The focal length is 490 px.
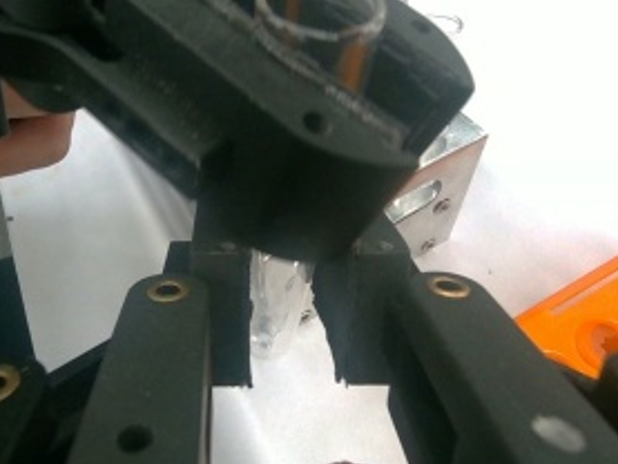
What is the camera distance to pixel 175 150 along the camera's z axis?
5.0 centimetres

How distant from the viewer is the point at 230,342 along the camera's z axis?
3.72 inches

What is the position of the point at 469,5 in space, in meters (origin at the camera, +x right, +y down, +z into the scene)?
(0.112, -0.161, 0.357)

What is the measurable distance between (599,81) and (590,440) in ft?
1.005

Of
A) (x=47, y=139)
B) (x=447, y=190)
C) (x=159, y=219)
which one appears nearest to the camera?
(x=47, y=139)

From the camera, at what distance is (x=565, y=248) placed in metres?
0.247

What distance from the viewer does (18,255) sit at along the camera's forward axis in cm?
25.5

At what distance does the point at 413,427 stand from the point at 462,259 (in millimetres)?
169

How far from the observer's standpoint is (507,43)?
33.2 centimetres

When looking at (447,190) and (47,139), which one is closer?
(47,139)

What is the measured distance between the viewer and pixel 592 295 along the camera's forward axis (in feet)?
0.590

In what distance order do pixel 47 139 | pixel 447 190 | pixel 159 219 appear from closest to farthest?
pixel 47 139 → pixel 447 190 → pixel 159 219

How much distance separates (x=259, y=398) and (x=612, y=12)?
1.103ft

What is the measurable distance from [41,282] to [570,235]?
10.60 inches

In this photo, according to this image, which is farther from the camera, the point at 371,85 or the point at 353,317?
the point at 353,317

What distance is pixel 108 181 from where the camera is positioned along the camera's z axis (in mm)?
281

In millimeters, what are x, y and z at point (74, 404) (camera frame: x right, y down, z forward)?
(-38, 28, 74)

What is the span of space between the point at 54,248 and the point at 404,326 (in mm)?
232

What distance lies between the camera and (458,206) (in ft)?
0.744

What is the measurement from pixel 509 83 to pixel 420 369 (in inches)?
10.73

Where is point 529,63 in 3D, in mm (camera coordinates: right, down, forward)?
(136, -106, 320)

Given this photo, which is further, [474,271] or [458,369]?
[474,271]

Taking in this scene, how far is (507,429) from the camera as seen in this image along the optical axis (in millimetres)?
59
